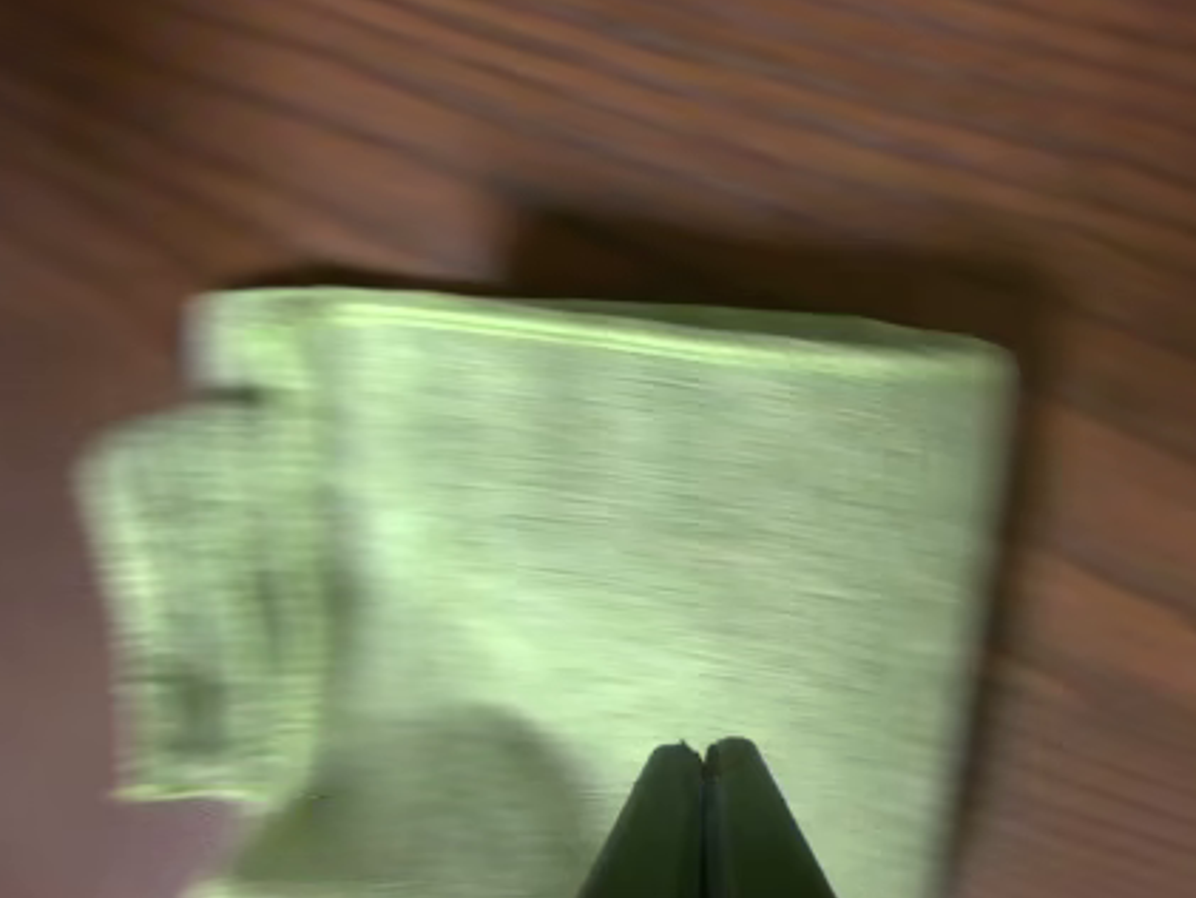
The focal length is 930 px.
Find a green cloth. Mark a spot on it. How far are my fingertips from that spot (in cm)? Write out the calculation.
Where the fingertips would meet: at (688, 811), depth ≈ 9.5 cm
Green cloth: at (518, 538), depth ≈ 18.3 cm
Forward = object depth - fingertip depth = 18.3 - 9.5 = 8.8 cm
Right of the fingertips ≈ -3.4 cm
Down from the fingertips ≈ -2.2 cm
Straight-line distance = √(forward² + right² + down²) = √(8.8² + (-3.4)² + (-2.2)²) = 9.7 cm
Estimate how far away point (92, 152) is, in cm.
19.9
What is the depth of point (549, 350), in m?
0.17
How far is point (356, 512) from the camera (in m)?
0.19
